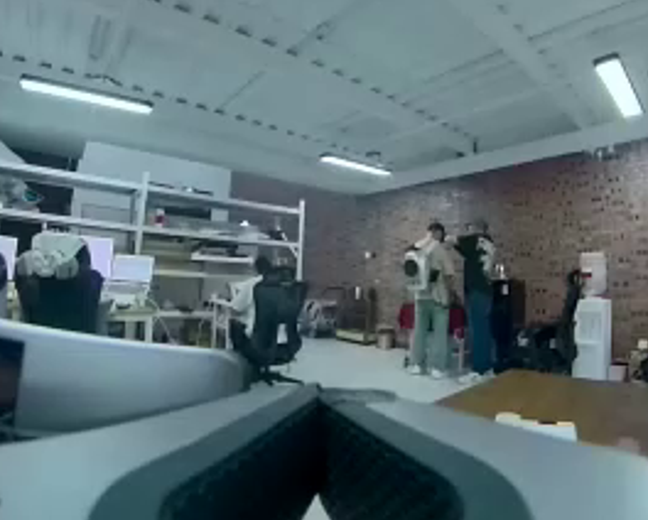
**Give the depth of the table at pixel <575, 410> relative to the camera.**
The camera is separated from the table at pixel <575, 410> by 0.864 m.

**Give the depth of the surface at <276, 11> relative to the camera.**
The camera is separated from the surface at <276, 11> by 2.239 m.

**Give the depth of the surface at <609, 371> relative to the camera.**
The camera is separated from the surface at <609, 371> by 3.029 m.

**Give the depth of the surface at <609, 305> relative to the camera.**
The camera is separated from the surface at <609, 305> by 3.056 m.

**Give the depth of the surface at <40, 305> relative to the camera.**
The camera is separated from the surface at <40, 305> by 1.732 m.

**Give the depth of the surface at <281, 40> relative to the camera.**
The camera is separated from the surface at <281, 40> by 2.594 m.

